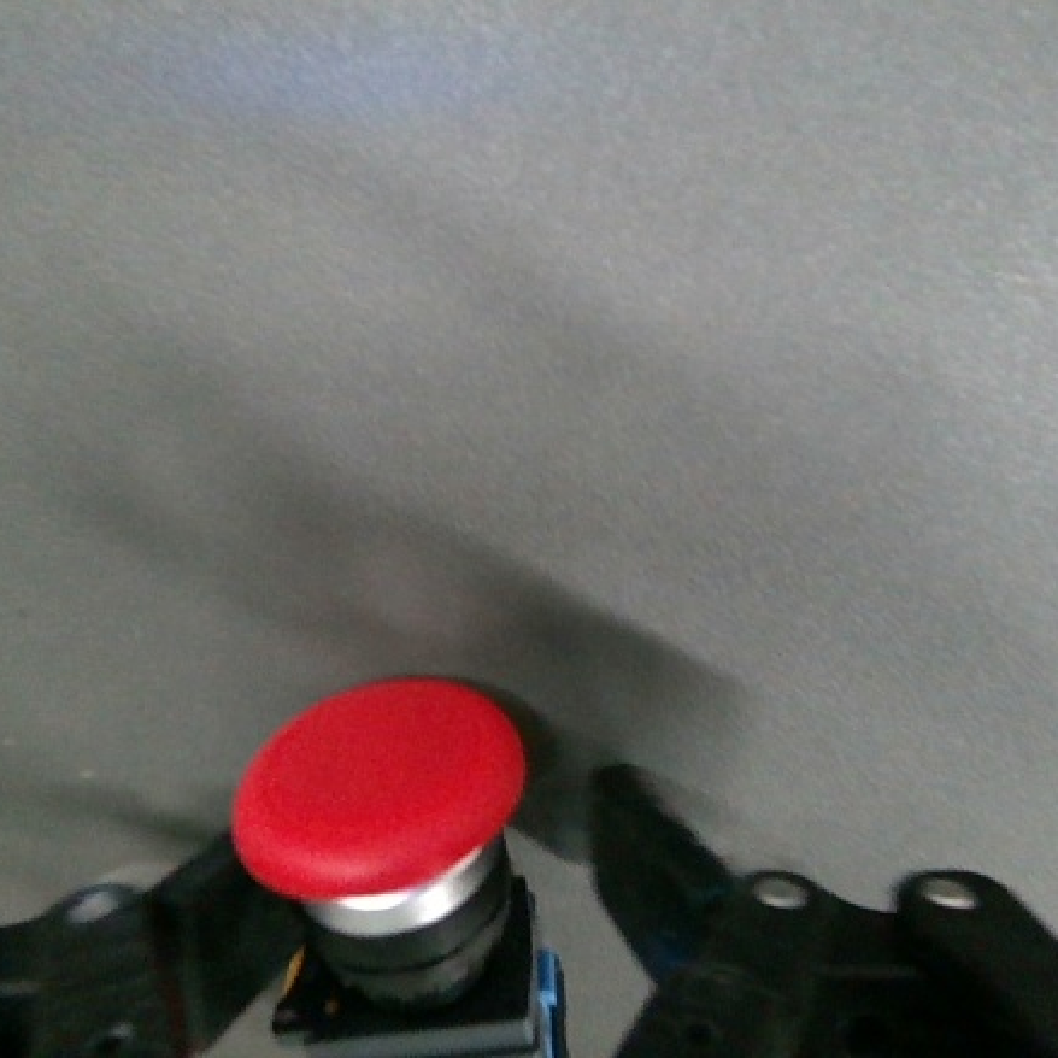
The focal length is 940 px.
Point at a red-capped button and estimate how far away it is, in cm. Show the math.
Pixel: (396, 774)
Edge pixels: (234, 812), (524, 763)
Span in the image = √((524 − 234)² + (812 − 763)²) = 294 px
Physical span ≈ 3.8 cm
Depth = focal length × physical span ÷ span in the image = 940 × 3.8 ÷ 294 = 12.1 cm
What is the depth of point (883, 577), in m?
0.137
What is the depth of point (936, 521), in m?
0.135
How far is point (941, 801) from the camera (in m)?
0.151
